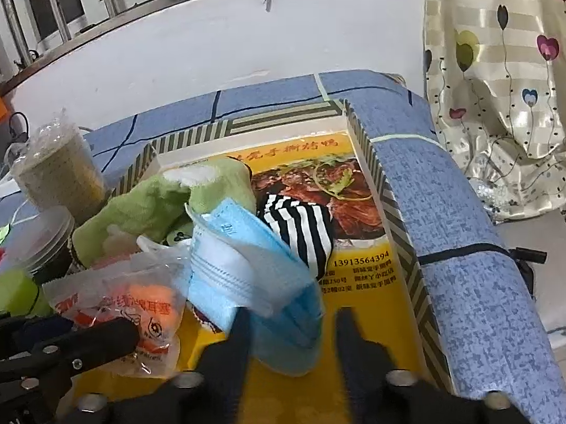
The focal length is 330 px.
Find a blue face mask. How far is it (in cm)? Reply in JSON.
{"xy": [241, 264], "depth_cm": 13.5}
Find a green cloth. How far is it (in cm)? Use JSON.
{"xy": [150, 209], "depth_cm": 16.8}
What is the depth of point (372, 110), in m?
0.362
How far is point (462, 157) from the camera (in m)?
0.607
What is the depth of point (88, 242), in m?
0.174
